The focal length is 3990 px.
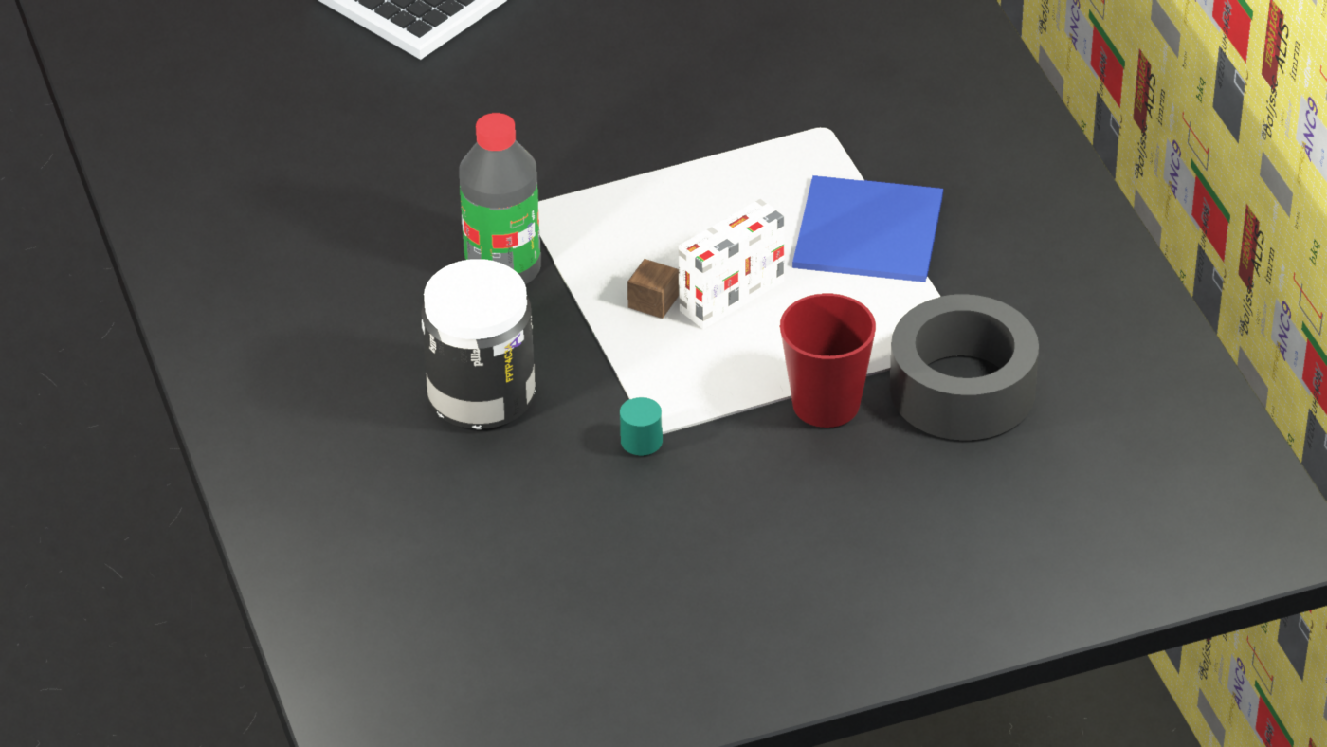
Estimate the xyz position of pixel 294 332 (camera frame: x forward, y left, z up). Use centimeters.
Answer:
(314.1, 29.1, 3.2)

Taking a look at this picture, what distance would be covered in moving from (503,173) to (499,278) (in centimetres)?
11.7

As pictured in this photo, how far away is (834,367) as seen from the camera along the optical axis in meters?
3.00

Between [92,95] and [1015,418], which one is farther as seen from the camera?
[92,95]

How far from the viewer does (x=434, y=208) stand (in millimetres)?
3246

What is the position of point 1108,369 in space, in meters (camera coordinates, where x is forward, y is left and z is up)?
(3.098, -0.346, 0.003)

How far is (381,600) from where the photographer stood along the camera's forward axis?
2.93 m

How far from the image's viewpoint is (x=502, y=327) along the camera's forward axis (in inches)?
117.77

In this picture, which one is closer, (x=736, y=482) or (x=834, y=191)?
(x=736, y=482)

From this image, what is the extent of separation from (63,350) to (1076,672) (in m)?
1.77

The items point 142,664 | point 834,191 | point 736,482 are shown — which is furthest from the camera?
point 142,664

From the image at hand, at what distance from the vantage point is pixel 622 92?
335.0 cm

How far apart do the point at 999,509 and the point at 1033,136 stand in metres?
0.44

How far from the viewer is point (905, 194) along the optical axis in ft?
10.61

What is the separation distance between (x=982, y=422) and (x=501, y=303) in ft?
1.23

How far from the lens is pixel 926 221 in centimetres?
321.1

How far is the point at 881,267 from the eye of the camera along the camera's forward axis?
3172mm
